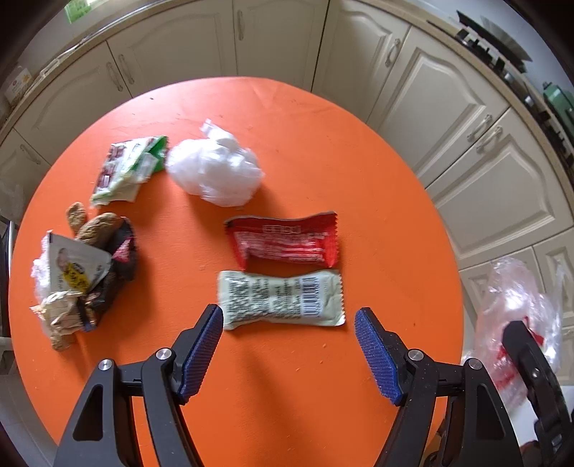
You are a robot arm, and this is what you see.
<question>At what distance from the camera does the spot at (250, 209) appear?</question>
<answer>15.4 centimetres.</answer>
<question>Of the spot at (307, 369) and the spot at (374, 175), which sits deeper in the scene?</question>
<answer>The spot at (374, 175).</answer>
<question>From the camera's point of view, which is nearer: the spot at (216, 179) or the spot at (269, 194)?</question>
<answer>The spot at (216, 179).</answer>
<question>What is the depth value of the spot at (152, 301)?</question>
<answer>13.1 centimetres.</answer>
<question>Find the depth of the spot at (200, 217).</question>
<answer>15.0 centimetres.</answer>
